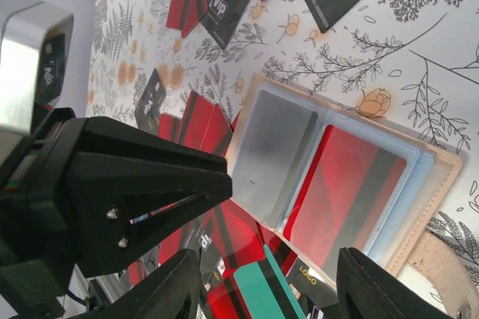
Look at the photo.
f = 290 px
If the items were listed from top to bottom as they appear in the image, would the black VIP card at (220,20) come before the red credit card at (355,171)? yes
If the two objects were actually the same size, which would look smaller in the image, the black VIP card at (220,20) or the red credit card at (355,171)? the black VIP card
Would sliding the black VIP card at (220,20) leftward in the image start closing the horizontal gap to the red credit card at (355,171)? no
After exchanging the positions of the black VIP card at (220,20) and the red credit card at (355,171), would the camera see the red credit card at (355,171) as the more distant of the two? yes
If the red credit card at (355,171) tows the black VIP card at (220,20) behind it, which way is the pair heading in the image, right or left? right
